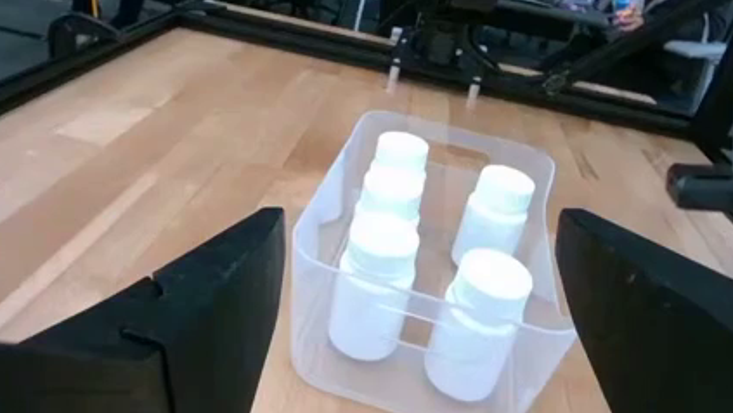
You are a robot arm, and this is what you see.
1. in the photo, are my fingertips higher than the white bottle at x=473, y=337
yes
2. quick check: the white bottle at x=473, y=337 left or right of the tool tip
right
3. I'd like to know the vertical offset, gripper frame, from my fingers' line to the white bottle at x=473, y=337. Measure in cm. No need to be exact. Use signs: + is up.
-11
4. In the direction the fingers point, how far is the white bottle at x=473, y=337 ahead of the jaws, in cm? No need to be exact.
10
